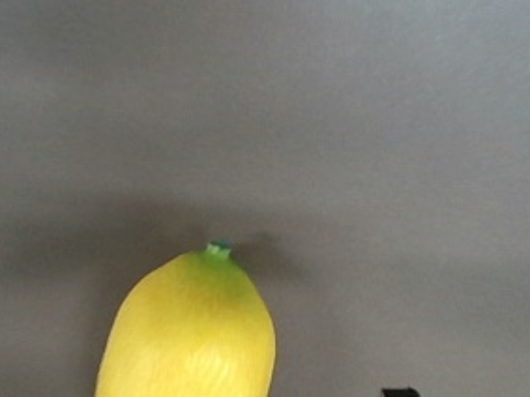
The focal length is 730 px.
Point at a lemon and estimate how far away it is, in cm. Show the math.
Pixel: (188, 354)
Edge pixels: (107, 345), (269, 385)
Span in the image = √((269 - 107)² + (385 - 345)²) = 167 px
Physical span ≈ 5.6 cm
Distance = focal length · physical span / span in the image = 730 · 5.6 / 167 = 24.5 cm
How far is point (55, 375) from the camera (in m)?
0.30
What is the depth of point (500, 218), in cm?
26.5
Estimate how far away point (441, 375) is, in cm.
28.2
